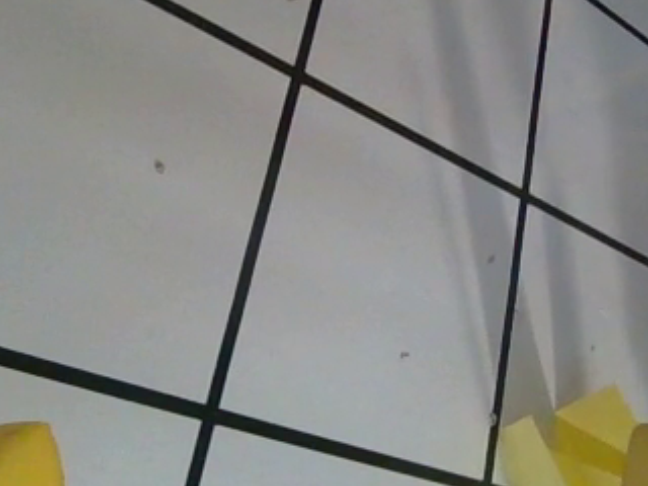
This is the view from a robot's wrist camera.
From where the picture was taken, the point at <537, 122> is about 11.7 inches away.
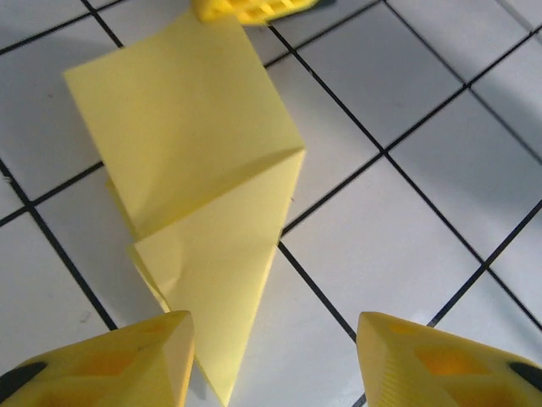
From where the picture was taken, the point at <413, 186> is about 9.0 inches away.
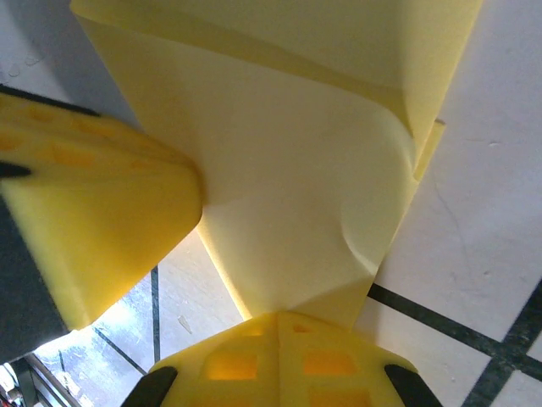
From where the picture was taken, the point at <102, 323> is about 6.5 inches away.
